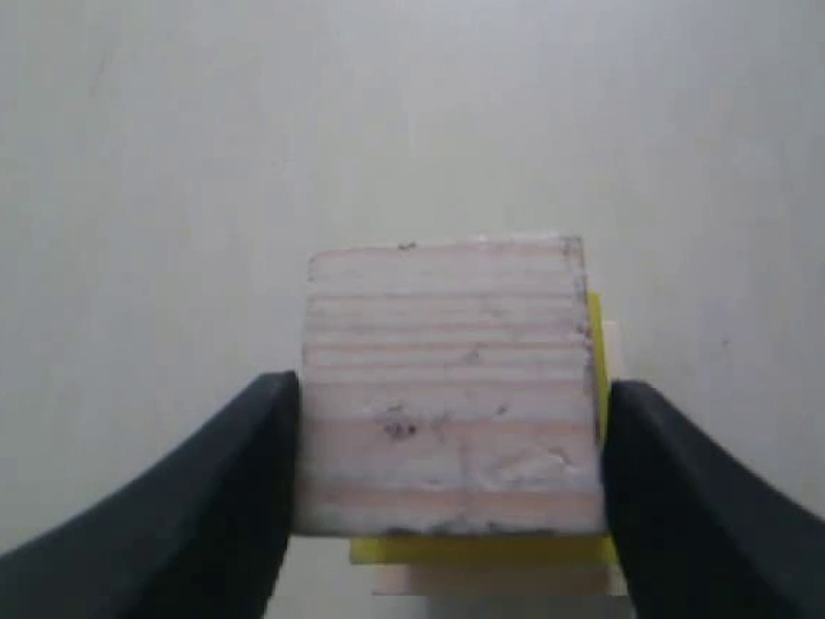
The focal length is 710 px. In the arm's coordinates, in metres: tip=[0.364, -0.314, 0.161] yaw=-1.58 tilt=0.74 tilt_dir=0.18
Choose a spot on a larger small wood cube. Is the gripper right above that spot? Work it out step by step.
Larger small wood cube: pixel (449, 388)
Spot straight below the gripper: (463, 429)
Offset right in the image ≈ -0.001 m
Offset up in the image ≈ 0.005 m
Image right, in the arm's axes = (cos(yaw), sin(yaw)) = (cos(-1.58), sin(-1.58)) = (-0.009, -1.000)
Image up, in the arm's axes = (-sin(yaw), cos(yaw)) = (1.000, -0.009)
Move = offset right · image right + offset up · image up = -0.001 · (-0.009, -1.000) + 0.005 · (1.000, -0.009) = (0.005, 0.001) m
Target = tip + move = (0.364, -0.314) + (0.005, 0.001) = (0.369, -0.313) m
Length of the move = √(0.005² + 0.001²) = 0.005 m
Lined up (within 0.02 m)? 0.005 < 0.02, so yes
